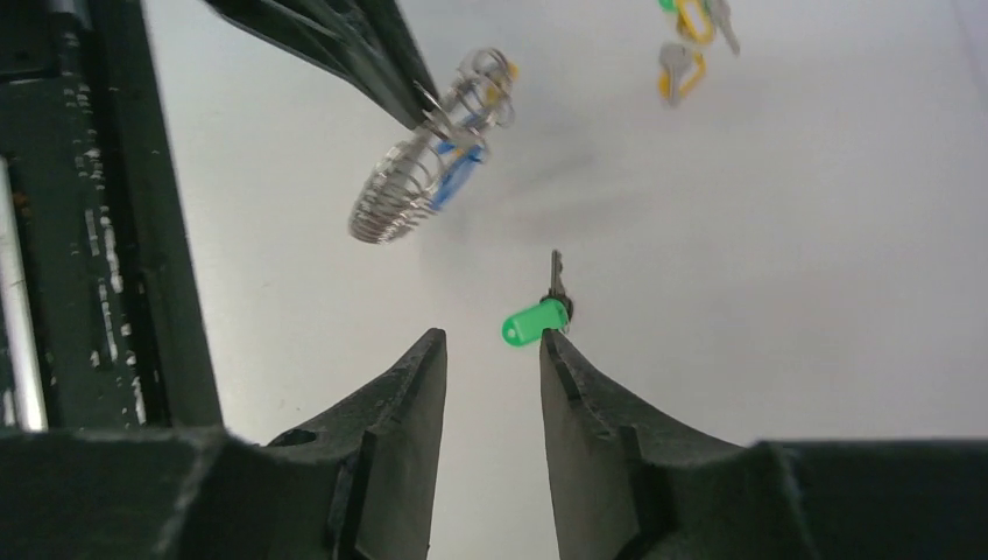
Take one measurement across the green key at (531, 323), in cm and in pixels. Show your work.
Real span ≈ 4.8 cm
Opposite edges: (502, 337), (565, 308)
Span in the image = √((565 - 502)² + (337 - 308)²) = 69 px
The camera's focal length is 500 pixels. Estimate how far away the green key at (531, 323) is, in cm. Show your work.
Distance from the camera = focal length × real span / span in the image = 500 × 4.8 / 69 = 34.8 cm
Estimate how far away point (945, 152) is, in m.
0.46
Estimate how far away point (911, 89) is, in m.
0.46
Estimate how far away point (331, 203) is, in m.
0.33
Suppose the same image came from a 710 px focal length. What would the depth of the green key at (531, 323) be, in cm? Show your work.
Distance from the camera = focal length × real span / span in the image = 710 × 4.8 / 69 = 49.4 cm
